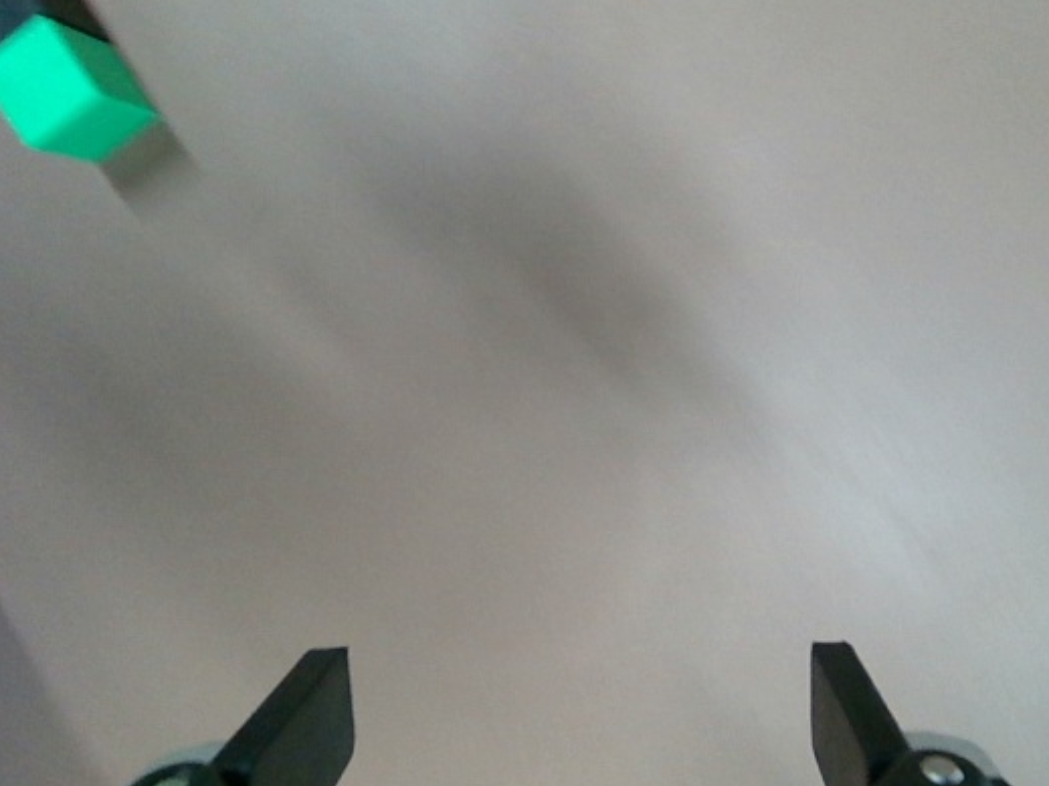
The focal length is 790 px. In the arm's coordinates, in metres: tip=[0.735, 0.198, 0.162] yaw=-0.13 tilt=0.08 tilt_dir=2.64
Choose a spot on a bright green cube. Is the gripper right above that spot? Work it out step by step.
Bright green cube: at (65, 87)
Going straight down, the gripper lands at: (635, 483)
Error right in the picture ≈ -0.207 m
Error up in the picture ≈ 0.158 m
Picture right, in the arm's axes = (cos(yaw), sin(yaw)) = (cos(-0.13), sin(-0.13)) = (0.992, -0.130)
Picture up, in the arm's axes = (-sin(yaw), cos(yaw)) = (0.130, 0.992)
Move = error right × picture right + error up × picture up = -0.207 × (0.992, -0.130) + 0.158 × (0.130, 0.992) = (-0.185, 0.184) m
Target = tip + move = (0.735, 0.198) + (-0.185, 0.184) = (0.550, 0.382) m
Length of the move = √((-0.185)² + 0.184²) = 0.261 m
Lined up (within 0.02 m)? 0.261 ≥ 0.02, so no
